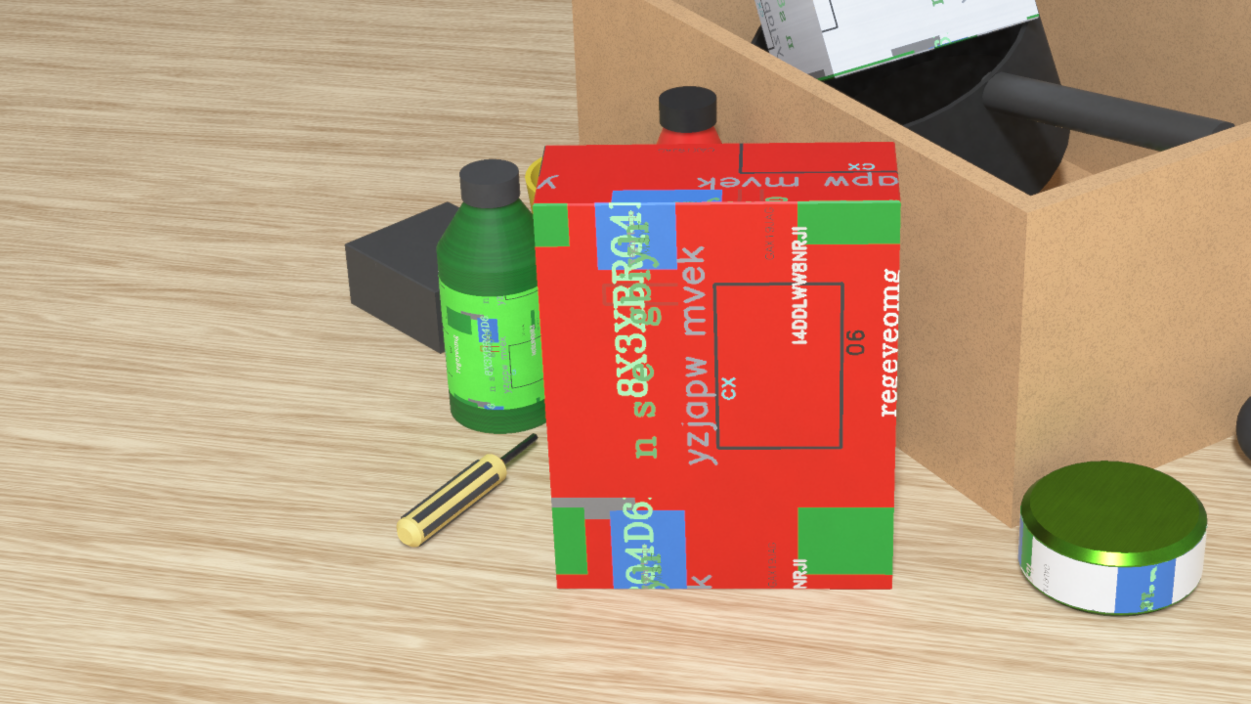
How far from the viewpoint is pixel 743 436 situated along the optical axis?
1072mm

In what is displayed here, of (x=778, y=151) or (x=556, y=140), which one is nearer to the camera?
(x=778, y=151)

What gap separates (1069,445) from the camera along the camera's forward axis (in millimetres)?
1147

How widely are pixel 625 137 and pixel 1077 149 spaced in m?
0.30

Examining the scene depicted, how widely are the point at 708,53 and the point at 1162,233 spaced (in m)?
0.27

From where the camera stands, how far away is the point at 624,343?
1051 millimetres

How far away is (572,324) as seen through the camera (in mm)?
1048

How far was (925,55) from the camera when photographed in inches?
57.43

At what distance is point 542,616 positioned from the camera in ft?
3.62

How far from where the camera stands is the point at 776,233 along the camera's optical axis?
1020 millimetres

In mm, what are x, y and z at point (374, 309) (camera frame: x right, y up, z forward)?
(-142, 24, 1352)

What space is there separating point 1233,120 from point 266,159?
0.61m

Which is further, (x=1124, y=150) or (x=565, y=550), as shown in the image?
(x=1124, y=150)

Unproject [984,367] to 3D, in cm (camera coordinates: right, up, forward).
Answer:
(17.0, -0.7, 112.9)

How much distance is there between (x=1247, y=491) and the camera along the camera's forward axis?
1.17 metres

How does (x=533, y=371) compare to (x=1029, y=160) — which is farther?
(x=1029, y=160)

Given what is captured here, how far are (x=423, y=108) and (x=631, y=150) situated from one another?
0.57m
